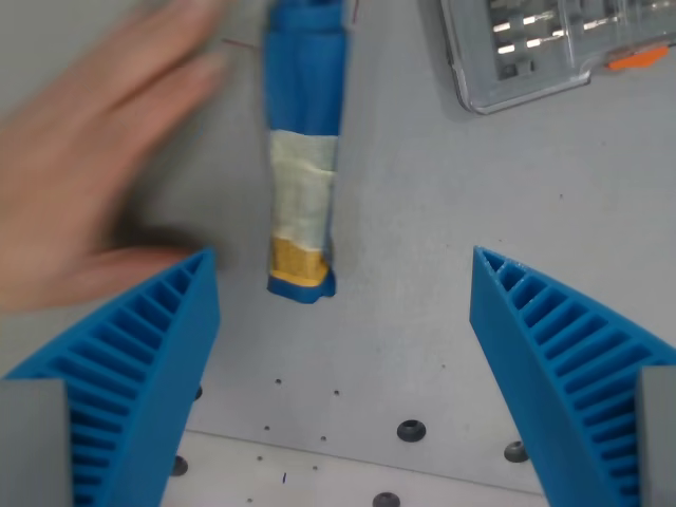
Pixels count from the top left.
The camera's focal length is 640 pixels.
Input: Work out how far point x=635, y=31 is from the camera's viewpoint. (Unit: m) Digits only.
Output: 0.286
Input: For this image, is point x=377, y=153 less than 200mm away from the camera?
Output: no
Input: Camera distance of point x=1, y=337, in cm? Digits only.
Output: 36.9
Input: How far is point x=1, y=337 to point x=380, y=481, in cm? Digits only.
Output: 24.7
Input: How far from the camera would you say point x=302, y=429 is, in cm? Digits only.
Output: 39.9
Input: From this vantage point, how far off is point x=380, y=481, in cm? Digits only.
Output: 41.8
